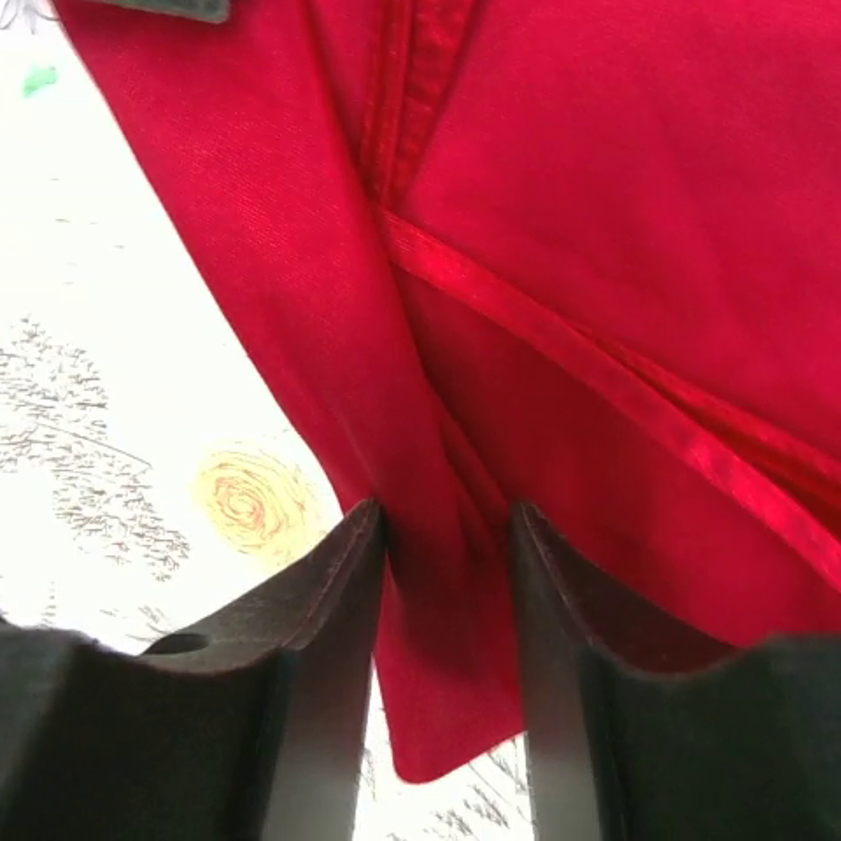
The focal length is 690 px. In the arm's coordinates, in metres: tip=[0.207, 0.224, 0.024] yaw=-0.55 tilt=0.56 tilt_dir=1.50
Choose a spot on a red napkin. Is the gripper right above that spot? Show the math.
Red napkin: at (649, 267)
Spot straight below the gripper: (446, 517)
Gap right in the image ~ 0.037 m
Gap up in the image ~ 0.053 m
Image right, in the arm's axes = (cos(yaw), sin(yaw)) = (cos(-0.55), sin(-0.55)) = (0.853, -0.523)
Image up, in the arm's axes = (-sin(yaw), cos(yaw)) = (0.523, 0.853)
Move = gap right * image right + gap up * image up = 0.037 * (0.853, -0.523) + 0.053 * (0.523, 0.853) = (0.059, 0.026) m
Target = tip + move = (0.207, 0.224) + (0.059, 0.026) = (0.266, 0.250) m
Distance to move = sqrt(0.059**2 + 0.026**2) = 0.064 m
Lined up (within 0.02 m)? 0.064 >= 0.02, so no
